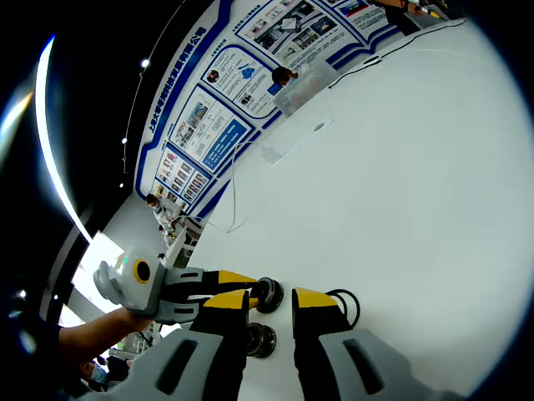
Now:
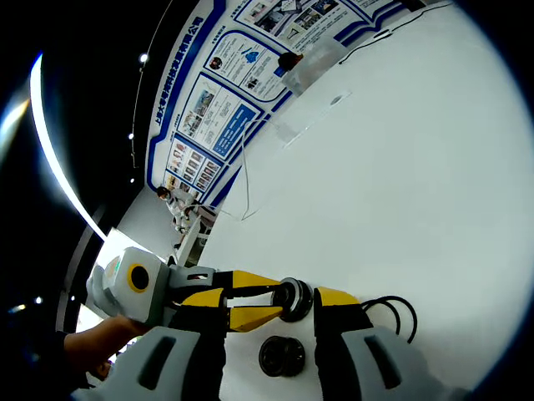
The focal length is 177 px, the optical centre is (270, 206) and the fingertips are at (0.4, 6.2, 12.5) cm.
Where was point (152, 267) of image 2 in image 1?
[153, 264]
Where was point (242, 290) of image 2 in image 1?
[225, 285]
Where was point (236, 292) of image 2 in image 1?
[221, 287]
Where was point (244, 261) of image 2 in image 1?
[229, 266]
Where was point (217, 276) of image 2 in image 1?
[206, 274]
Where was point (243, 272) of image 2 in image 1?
[227, 272]
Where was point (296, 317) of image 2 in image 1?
[269, 309]
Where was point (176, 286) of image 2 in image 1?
[171, 282]
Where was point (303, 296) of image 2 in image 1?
[275, 292]
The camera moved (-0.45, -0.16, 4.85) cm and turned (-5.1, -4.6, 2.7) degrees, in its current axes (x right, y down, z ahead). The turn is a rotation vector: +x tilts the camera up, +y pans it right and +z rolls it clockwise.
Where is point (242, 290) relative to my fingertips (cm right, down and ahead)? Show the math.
Same point in image 1: (225, 285)
Lens distortion: too large to triangulate
Estimated depth ≈ 15.5 cm
Right of the camera ≈ -2.7 cm
Down from the camera ≈ 8.0 cm
Offset = (right, down, depth) - fingertips = (-2.7, 8.0, 15.5) - (0.4, 6.2, 12.5) = (-3.1, 1.8, 3.0) cm
If I closed now, would that point be between the fingertips? no
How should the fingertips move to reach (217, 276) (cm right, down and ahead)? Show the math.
Same point in image 1: (206, 274)
Lens distortion: too large to triangulate
Estimated depth ≈ 16.6 cm
Right of the camera ≈ -5.5 cm
Down from the camera ≈ 7.1 cm
Offset = (right, down, depth) - fingertips = (-5.5, 7.1, 16.6) - (0.4, 6.2, 12.5) = (-5.9, 0.9, 4.1) cm
If I closed now, would that point be between the fingertips? no
